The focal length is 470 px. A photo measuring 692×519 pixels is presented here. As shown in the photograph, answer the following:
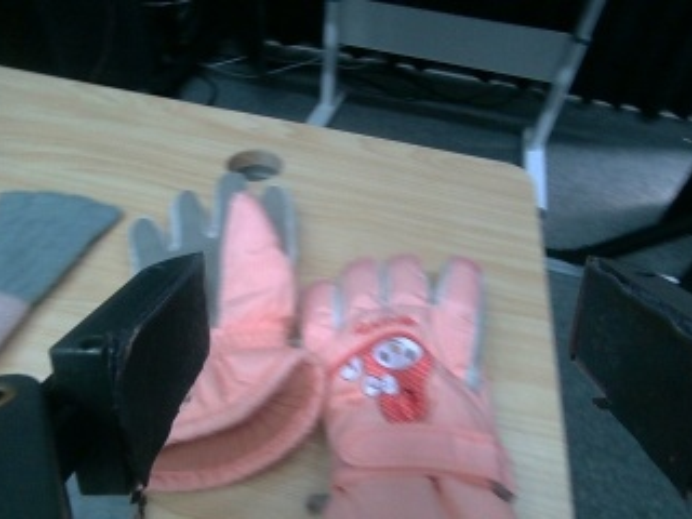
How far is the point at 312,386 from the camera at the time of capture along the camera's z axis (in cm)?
22.9

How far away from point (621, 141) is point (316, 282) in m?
1.85

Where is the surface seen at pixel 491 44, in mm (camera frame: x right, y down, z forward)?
(451, -665, 1448)

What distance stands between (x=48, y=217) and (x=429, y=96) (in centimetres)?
173.1

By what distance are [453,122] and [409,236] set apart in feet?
4.87

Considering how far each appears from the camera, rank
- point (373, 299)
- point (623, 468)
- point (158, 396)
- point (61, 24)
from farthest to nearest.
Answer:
1. point (61, 24)
2. point (623, 468)
3. point (373, 299)
4. point (158, 396)

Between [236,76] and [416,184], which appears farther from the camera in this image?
[236,76]

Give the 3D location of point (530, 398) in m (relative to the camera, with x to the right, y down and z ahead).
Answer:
(0.108, 0.082, 0.274)

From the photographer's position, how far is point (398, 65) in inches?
77.43

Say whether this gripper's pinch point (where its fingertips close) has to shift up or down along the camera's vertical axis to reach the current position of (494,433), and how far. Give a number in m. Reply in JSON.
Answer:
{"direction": "down", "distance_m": 0.072}

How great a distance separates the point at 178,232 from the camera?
31.3 centimetres

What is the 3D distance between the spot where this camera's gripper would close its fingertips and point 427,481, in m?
0.11

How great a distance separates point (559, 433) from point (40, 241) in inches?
13.72

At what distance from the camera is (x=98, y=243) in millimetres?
334

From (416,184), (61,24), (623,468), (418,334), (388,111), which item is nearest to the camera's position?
(418,334)

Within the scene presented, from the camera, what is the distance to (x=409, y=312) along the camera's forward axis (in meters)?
0.25

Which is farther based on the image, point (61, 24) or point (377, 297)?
point (61, 24)

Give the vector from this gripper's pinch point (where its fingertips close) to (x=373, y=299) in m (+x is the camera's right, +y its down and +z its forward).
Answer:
(0.007, 0.016, 0.153)

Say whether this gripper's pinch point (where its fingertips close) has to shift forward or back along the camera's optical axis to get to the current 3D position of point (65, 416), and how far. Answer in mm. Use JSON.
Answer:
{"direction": "back", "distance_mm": 51}

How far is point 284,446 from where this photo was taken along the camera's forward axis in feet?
0.73

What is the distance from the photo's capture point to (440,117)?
5.699 ft

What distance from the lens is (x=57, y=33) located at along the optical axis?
1380mm

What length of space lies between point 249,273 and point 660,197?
1649 millimetres

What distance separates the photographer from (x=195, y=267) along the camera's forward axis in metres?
0.09

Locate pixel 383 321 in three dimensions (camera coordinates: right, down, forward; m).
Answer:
(0.020, 0.032, 0.246)

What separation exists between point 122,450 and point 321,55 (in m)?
2.03
